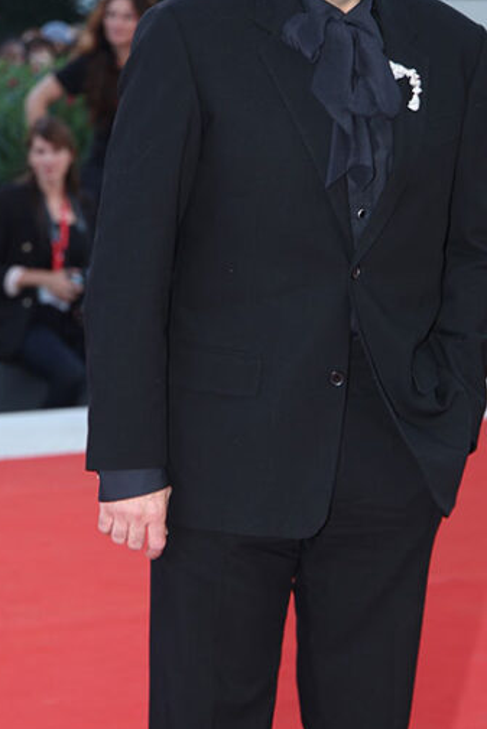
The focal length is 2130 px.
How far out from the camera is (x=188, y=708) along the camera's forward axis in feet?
8.58

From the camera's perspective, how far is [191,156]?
2.50 metres

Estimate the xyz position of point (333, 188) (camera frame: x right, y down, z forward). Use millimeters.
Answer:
(106, -209, 2526)

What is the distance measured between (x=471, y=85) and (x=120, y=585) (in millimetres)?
2689

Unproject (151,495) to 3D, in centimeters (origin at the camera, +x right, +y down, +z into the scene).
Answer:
(-11, 16, 253)

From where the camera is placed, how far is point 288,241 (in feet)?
8.30

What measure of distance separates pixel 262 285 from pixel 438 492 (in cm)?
33

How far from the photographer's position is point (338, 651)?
2.64m

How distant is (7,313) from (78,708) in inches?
153

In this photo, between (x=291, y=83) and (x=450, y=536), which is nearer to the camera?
(x=291, y=83)

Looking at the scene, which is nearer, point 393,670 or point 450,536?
point 393,670

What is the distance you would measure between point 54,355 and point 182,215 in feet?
17.7

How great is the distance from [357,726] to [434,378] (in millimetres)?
450

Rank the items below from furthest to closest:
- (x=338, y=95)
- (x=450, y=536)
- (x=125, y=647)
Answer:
(x=450, y=536), (x=125, y=647), (x=338, y=95)

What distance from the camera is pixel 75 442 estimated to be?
6.90 meters

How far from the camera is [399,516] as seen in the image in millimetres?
2599

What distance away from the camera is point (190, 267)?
256cm

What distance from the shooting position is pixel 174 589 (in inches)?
103

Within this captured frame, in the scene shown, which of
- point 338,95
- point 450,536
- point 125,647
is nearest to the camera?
point 338,95

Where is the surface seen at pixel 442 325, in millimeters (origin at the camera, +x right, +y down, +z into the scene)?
(252, -49, 2682)

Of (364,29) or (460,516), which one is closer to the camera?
(364,29)

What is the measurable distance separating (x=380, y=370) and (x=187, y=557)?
331 millimetres

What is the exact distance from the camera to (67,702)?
4241mm
